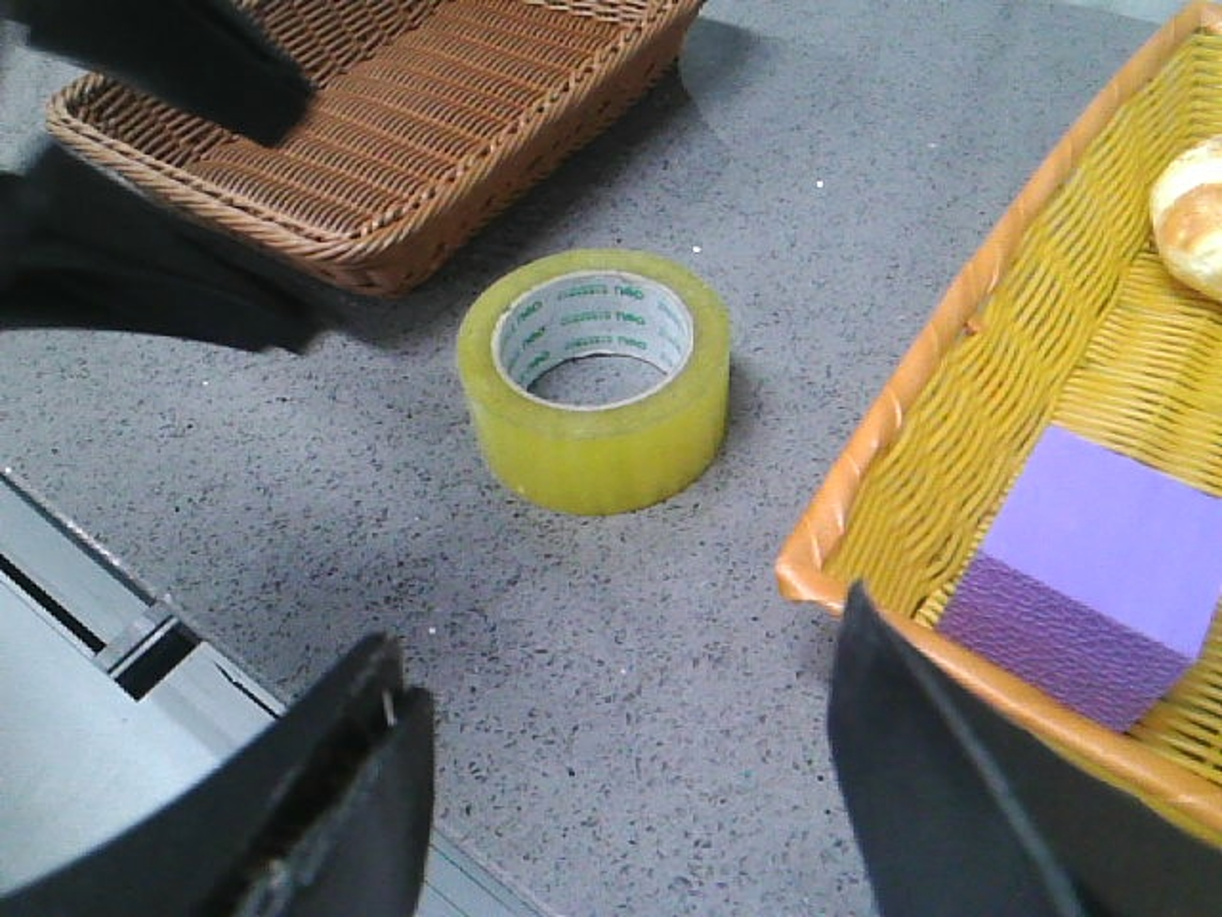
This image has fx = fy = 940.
Which fits the blank to make this true, farther from or closer to: 'the purple sponge block at [1089, 593] is ___ the camera than the bread roll at [1186, 199]'?
=> Closer to.
Which direction, left or right, in the image should the yellow-green tape roll at [600, 459] be carried to place it onto the purple sponge block at [1089, 593]?
=> Right.
If the wrist turned the camera away from the yellow basket at [1062, 325], would it be turning left or right?
=> Left.
Taking x as the pixel column, increasing rightward, which object would argmin over x return: the yellow-green tape roll at [600, 459] or the purple sponge block at [1089, 593]?
=> The yellow-green tape roll.
Would the bread roll at [1186, 199] be on the right or left hand side of a person facing the camera head-on?
=> Left.
